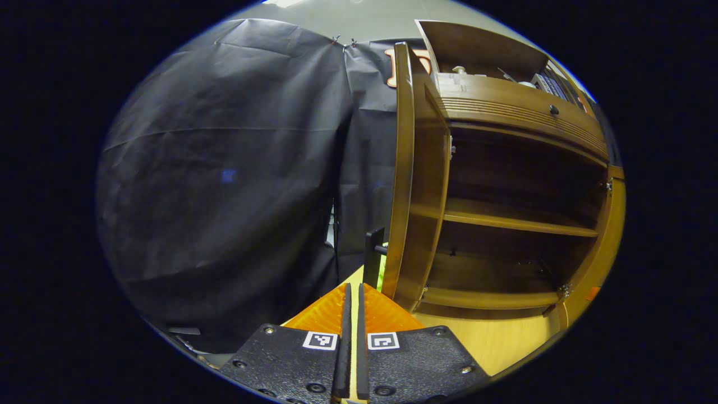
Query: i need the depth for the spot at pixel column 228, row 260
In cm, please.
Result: 37.7 cm
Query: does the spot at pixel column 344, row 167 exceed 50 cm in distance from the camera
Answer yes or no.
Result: yes
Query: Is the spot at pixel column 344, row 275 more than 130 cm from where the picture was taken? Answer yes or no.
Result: no
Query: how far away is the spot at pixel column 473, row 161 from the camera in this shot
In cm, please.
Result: 53.6 cm
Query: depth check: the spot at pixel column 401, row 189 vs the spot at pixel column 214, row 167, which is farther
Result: the spot at pixel column 214, row 167
